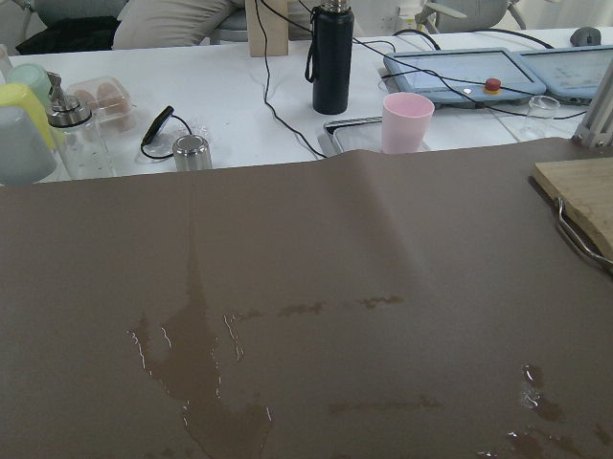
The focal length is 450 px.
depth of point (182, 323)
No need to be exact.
16 inches
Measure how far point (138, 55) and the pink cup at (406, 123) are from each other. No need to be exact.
30 inches
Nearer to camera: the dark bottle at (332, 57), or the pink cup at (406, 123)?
the pink cup
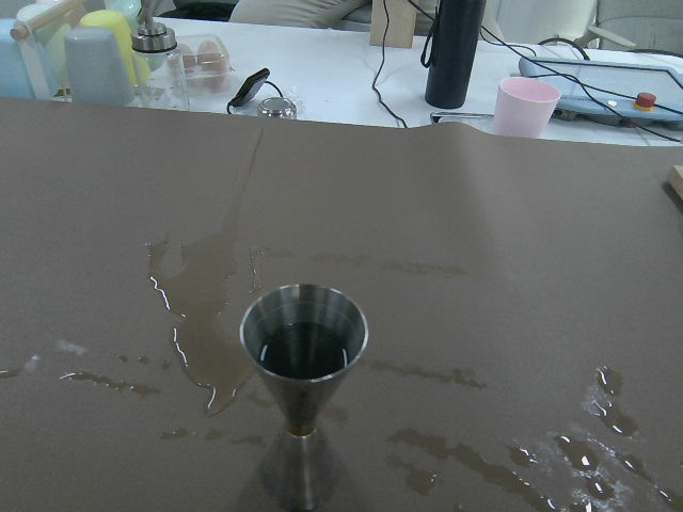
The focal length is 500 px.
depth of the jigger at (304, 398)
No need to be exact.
7 inches
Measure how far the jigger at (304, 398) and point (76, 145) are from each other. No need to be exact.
18 inches
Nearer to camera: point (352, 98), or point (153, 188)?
point (153, 188)
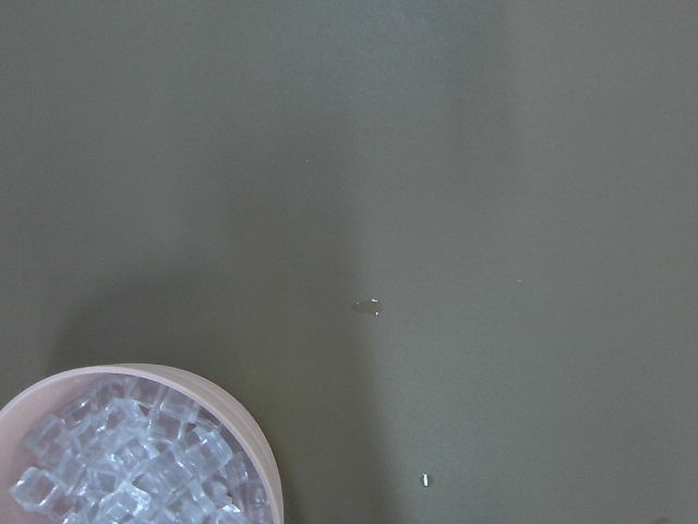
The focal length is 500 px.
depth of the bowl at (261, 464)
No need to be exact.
11 inches
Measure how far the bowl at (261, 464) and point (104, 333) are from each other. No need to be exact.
7 inches
